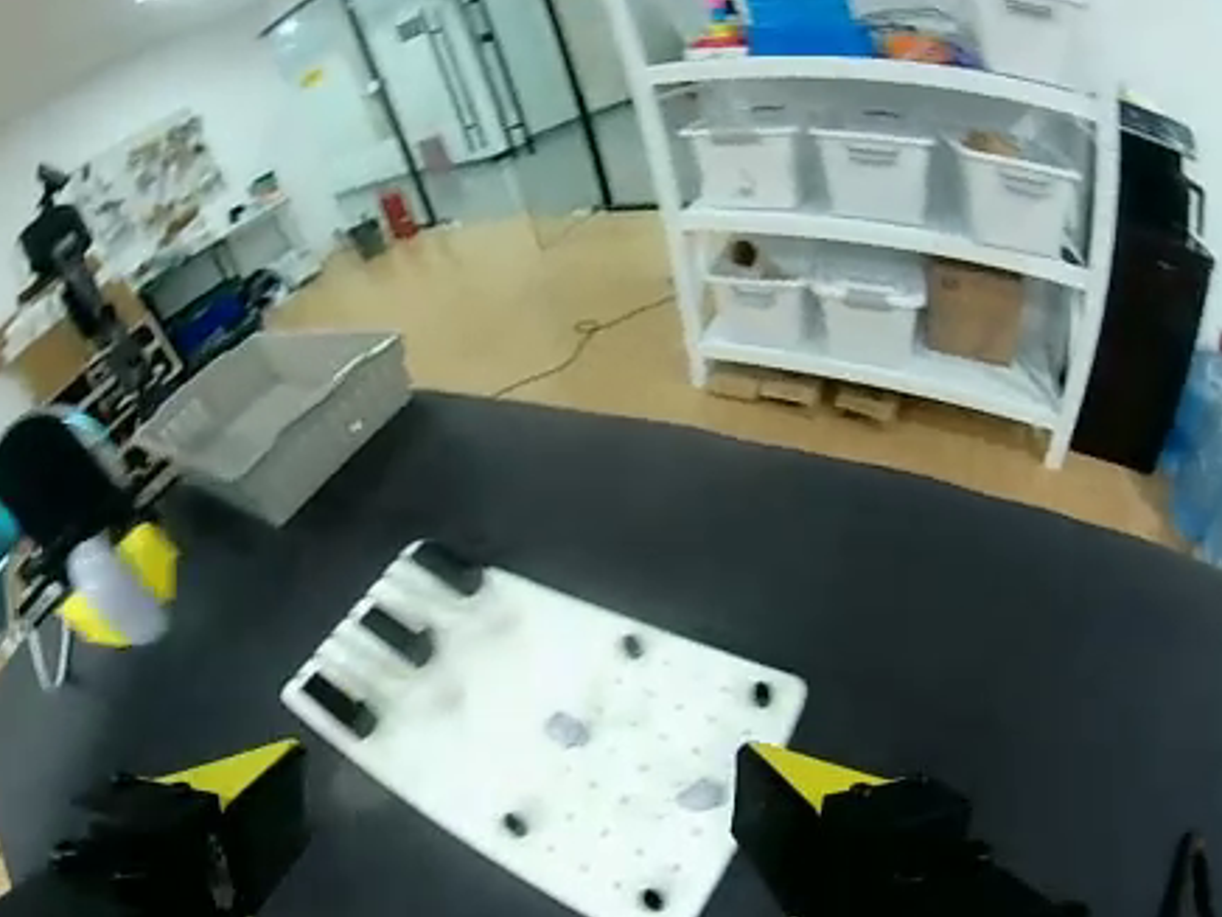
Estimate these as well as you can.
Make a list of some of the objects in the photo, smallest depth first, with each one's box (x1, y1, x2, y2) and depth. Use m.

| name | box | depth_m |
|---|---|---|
| grey plastic crate | [135, 331, 409, 524] | 0.702 |
| clear plastic bin | [813, 112, 933, 224] | 0.992 |
| clear plastic bin | [681, 123, 802, 210] | 1.176 |
| white metal shelf | [701, 320, 1059, 429] | 1.199 |
| white metal shelf | [678, 205, 1093, 289] | 1.202 |
| cardboard box | [925, 261, 1026, 365] | 1.205 |
| clear plastic bin | [813, 247, 928, 367] | 1.274 |
| clear plastic bin | [706, 247, 810, 348] | 1.481 |

